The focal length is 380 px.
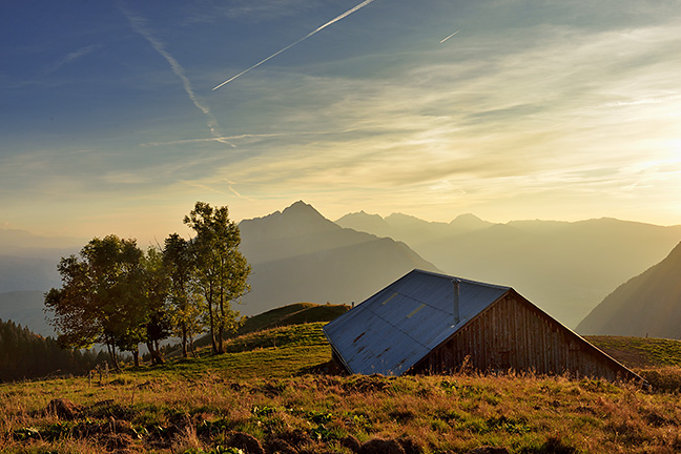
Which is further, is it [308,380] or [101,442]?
[308,380]

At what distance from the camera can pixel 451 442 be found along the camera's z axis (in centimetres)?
850

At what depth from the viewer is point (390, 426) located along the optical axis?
9664mm

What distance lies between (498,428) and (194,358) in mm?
38266

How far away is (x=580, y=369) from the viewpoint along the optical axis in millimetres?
22827

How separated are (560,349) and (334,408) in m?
17.7

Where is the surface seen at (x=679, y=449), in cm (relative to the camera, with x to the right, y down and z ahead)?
(749, 492, 829)

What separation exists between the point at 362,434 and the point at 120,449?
5.33m

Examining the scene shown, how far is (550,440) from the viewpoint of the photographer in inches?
340

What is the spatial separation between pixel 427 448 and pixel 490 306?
1469cm

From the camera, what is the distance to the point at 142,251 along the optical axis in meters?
45.1

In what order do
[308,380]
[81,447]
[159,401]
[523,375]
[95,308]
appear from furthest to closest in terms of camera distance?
[95,308] > [523,375] > [308,380] > [159,401] > [81,447]

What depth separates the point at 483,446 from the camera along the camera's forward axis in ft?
27.5

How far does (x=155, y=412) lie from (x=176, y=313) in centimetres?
3554

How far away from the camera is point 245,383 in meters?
16.3

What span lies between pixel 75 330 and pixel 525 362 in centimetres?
4307

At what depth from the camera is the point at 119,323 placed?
134ft

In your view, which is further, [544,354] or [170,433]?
[544,354]

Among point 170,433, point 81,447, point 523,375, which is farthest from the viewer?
point 523,375

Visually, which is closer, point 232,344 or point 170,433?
point 170,433

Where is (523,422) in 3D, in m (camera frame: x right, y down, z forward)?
(4.96, 5.31, 10.15)

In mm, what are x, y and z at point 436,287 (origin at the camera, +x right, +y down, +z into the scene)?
(7193, 4560, 28070)

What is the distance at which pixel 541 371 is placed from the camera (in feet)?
72.8
